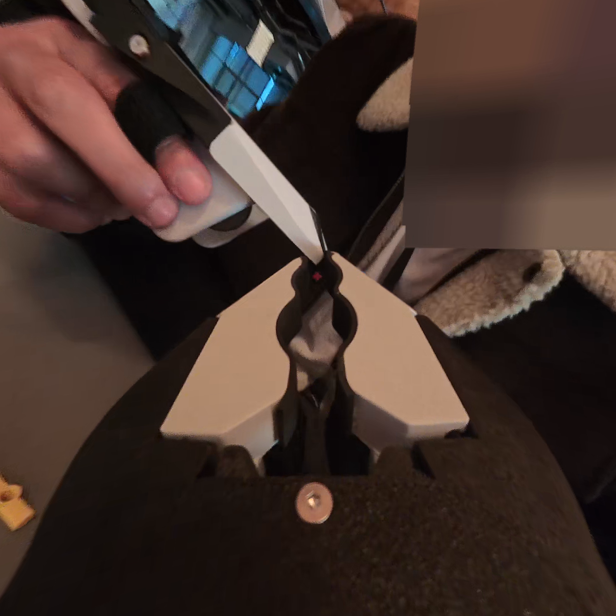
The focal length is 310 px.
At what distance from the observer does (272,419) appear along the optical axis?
7.1 cm

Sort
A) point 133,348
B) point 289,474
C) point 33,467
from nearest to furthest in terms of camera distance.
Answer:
1. point 33,467
2. point 289,474
3. point 133,348

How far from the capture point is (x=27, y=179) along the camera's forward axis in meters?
0.131

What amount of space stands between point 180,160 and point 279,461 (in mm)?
183

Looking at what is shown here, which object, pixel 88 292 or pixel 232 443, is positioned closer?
pixel 232 443

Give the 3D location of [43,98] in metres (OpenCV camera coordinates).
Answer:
(-0.093, -0.074, 0.109)

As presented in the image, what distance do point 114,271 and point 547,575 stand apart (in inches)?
12.51

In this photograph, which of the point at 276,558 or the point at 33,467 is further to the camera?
the point at 33,467

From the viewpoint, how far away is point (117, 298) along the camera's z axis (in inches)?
10.62

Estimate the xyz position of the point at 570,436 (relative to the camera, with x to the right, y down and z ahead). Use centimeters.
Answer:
(16.9, 8.1, 19.9)

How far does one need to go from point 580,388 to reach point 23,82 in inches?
12.79

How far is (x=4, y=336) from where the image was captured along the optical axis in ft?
0.626

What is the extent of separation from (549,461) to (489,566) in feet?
0.086

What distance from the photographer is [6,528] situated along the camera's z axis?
0.132 m

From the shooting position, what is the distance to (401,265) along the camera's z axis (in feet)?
0.887

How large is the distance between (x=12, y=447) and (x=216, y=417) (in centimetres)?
14.6

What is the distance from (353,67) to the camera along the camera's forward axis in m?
0.263

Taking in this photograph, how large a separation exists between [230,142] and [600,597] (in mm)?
145

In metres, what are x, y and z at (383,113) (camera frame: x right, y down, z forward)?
(0.063, -0.160, 0.243)

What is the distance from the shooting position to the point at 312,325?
339 millimetres

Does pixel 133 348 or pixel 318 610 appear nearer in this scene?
pixel 318 610

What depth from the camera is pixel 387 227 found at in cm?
26.5

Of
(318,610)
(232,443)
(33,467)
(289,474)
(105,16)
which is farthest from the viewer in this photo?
(289,474)
